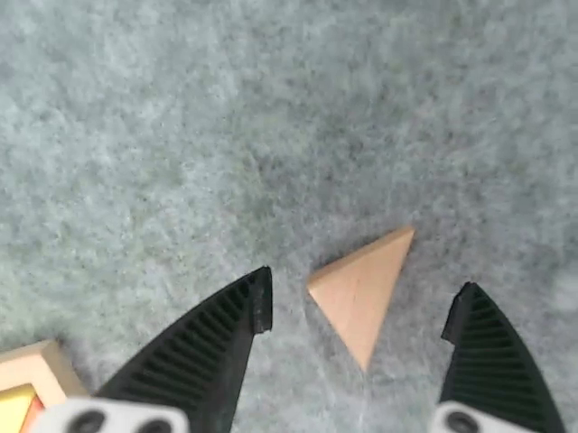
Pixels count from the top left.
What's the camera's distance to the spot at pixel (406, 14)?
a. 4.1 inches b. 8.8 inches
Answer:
a
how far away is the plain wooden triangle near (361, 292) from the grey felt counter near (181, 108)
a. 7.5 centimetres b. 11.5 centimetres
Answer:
a
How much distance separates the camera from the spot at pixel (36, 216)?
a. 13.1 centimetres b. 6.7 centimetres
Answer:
a
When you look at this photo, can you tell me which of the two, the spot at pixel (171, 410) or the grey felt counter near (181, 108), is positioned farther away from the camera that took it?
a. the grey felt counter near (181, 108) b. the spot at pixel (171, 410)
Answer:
a
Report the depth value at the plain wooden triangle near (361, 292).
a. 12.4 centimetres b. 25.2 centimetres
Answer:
a
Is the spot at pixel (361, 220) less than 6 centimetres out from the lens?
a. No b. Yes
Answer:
a
